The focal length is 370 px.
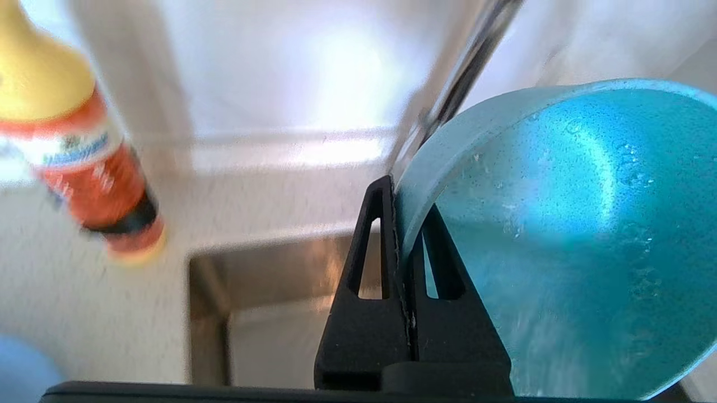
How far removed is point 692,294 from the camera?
0.125 metres

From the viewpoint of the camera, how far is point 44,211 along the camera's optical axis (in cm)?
34.5

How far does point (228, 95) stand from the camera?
0.355m

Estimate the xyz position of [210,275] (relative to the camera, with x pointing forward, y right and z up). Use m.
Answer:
(0.383, -0.159, -0.072)

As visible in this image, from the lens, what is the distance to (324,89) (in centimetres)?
37.9

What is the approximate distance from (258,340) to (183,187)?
0.800 ft

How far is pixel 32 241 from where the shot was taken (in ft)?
1.075

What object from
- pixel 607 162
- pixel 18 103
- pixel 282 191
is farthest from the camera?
pixel 282 191

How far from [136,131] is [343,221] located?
8.91 inches

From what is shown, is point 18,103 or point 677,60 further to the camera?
point 677,60

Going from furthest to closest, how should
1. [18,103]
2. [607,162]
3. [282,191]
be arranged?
[282,191]
[18,103]
[607,162]

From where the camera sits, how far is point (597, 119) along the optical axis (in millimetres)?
129

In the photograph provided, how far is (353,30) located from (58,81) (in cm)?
23.1

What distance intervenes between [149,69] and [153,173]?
0.119 metres

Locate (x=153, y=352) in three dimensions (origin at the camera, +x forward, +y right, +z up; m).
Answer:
(0.299, -0.171, -0.121)

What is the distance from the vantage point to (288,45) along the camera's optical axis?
1.086 feet

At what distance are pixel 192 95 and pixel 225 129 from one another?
0.050 m

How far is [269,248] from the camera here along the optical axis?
15.20 inches

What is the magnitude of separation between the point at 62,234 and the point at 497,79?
19.05 inches

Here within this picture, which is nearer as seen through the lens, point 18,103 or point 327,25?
point 18,103

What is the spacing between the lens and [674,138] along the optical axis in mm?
119

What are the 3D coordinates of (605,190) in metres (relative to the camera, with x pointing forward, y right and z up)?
(0.145, 0.098, 0.007)

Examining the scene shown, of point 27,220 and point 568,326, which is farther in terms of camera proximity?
point 27,220
